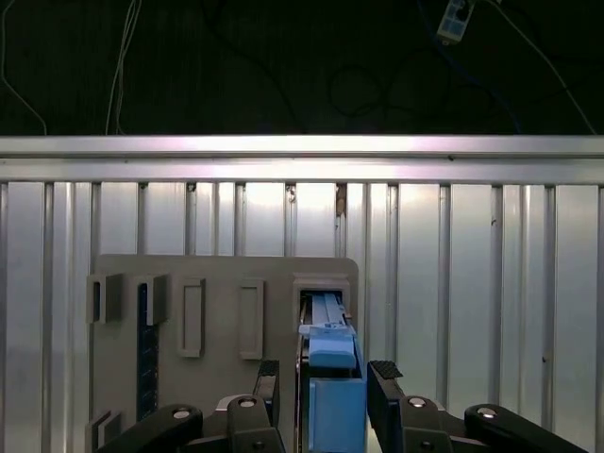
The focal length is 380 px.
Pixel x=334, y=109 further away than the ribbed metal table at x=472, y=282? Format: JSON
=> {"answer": true}
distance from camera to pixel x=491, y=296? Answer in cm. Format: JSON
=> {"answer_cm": 28.6}
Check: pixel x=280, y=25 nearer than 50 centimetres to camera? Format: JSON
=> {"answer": false}
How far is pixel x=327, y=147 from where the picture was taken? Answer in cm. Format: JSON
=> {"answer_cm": 29.0}
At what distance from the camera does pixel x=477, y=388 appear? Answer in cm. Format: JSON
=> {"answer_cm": 28.5}
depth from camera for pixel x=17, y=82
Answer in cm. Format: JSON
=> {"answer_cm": 116.2}
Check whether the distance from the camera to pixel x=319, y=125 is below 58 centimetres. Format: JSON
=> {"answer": false}
